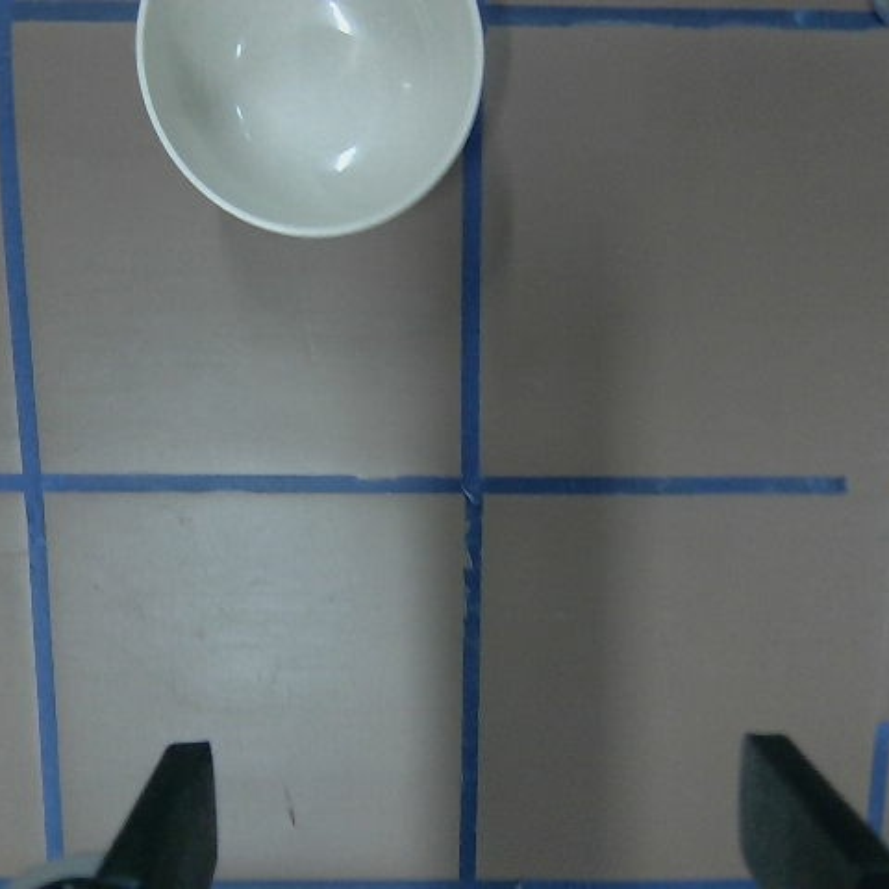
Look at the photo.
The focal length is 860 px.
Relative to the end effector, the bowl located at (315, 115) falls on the left.
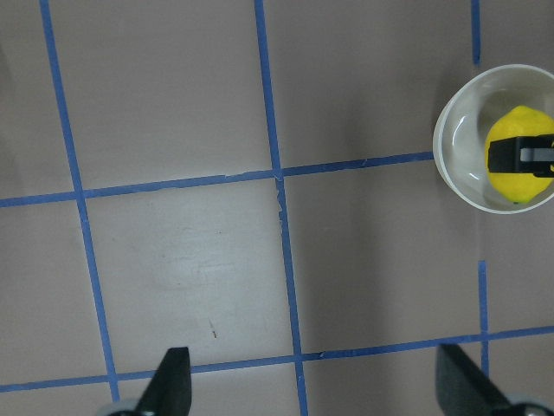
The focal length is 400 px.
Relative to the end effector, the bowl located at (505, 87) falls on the right.
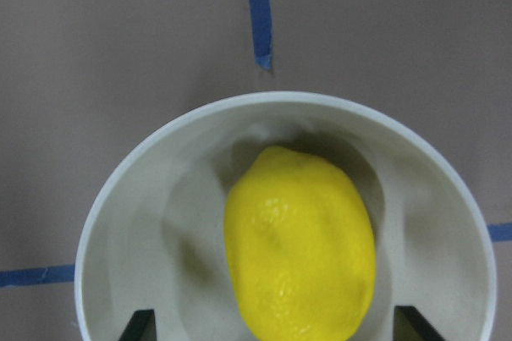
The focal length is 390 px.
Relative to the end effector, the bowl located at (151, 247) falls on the left.
